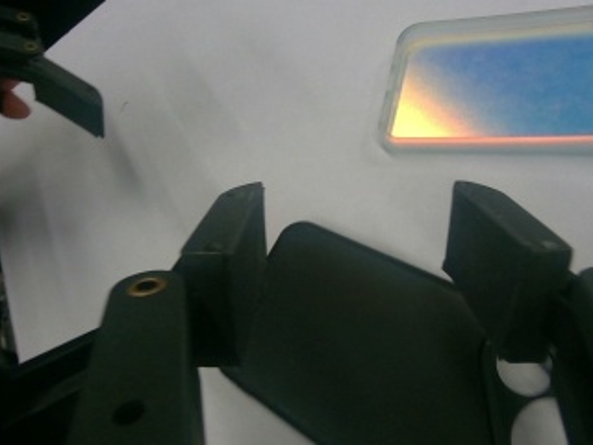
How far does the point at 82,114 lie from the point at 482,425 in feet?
0.735

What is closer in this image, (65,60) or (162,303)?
(162,303)

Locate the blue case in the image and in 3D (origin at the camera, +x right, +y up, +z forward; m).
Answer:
[558,88], at (0.117, 0.060, 0.169)

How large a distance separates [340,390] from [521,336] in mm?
89

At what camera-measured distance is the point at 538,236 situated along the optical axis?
0.240 feet

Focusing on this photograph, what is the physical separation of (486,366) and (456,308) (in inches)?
0.86

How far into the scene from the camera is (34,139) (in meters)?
0.345

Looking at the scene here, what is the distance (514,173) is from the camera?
164 mm

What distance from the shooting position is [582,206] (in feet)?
0.482

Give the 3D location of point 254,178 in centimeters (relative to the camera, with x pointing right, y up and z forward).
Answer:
(-2.2, 2.4, 22.5)

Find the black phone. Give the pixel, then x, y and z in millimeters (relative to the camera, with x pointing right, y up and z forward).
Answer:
(354,334), at (23, -44, 157)

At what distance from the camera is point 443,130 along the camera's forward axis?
0.611 ft

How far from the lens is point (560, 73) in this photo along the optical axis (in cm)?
17.2

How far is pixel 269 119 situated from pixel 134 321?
7.43 inches

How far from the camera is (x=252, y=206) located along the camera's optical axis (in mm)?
98

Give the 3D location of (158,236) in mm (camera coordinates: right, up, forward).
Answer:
(-79, -8, 239)

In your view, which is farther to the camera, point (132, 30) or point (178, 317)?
point (132, 30)

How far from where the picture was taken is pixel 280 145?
22.7 cm

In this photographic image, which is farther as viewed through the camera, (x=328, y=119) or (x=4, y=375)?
(x=328, y=119)
